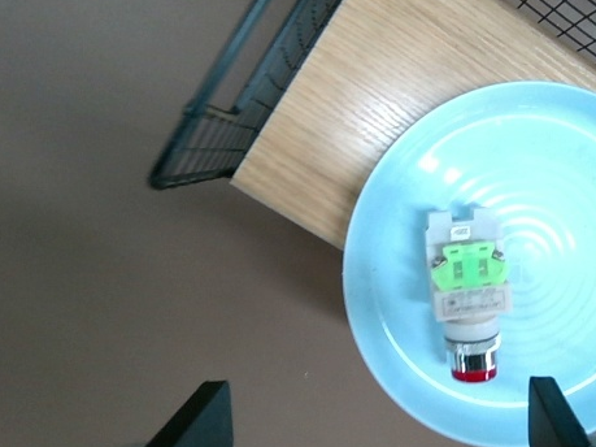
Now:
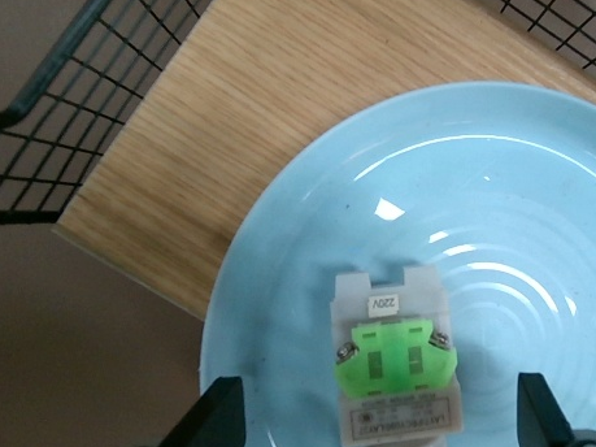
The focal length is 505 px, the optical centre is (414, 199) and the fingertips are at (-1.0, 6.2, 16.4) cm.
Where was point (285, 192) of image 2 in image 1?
[392, 159]
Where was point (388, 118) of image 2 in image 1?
[461, 106]
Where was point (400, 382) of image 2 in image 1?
[473, 281]
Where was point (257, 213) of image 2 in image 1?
[375, 173]
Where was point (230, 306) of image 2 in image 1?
[358, 235]
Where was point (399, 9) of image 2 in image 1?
[465, 22]
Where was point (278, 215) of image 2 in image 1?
[387, 173]
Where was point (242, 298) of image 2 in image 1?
[365, 229]
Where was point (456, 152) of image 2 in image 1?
[505, 128]
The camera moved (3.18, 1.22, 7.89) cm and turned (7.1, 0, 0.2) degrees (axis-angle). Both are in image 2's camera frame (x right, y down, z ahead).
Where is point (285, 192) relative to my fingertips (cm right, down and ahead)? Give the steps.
In image 1: (392, 159)
Lens distortion: small
Without the rotation = (392, 159) rotated by (-7.1, 0, -0.2) degrees = (392, 222)
Parallax in x = 392 - 285 = 107 px
Pixels from centre = 392 - 414 = -22 px
Depth = (focal length × move right - pixels from centre × move ahead) / parallax = (505 × 3.18 - (-22) × 7.89) / 107 = (1605.9 - (-173.58)) / 107 = 1779.48 / 107 = 16.6 cm
Right of the camera = (x - centre x) × depth / focal length = (285 - 414) × 16.6 / 505 = -4.2 cm
Down from the camera = (y - centre y) × depth / focal length = (192 - 199) × 16.6 / 505 = -0.2 cm
Offset = (right, down, depth) - fingertips = (-4.2, -0.2, 16.6) - (-1.0, 6.2, 16.4) = (-3.2, -6.4, 0.2) cm
Would closing now pinch that exact spot? no
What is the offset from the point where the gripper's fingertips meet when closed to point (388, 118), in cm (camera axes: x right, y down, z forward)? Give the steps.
In image 1: (461, 106)
Lens distortion: small
Without the rotation = (461, 106) rotated by (-7.1, 0, -0.2) degrees = (460, 169)
Parallax in x = 460 - 388 = 72 px
Pixels from centre = 460 - 414 = 46 px
Depth = (focal length × move right - pixels from centre × move ahead) / parallax = (505 × 3.18 - 46 × 7.89) / 72 = (1605.9 - 362.94) / 72 = 1242.96 / 72 = 17.3 cm
Right of the camera = (x - centre x) × depth / focal length = (388 - 414) × 17.3 / 505 = -0.9 cm
Down from the camera = (y - centre y) × depth / focal length = (118 - 199) × 17.3 / 505 = -2.8 cm
Offset = (right, down, depth) - fingertips = (-0.9, -2.8, 17.3) - (-1.0, 6.2, 16.4) = (0.1, -9.0, 0.9) cm
Would closing now pinch that exact spot? no
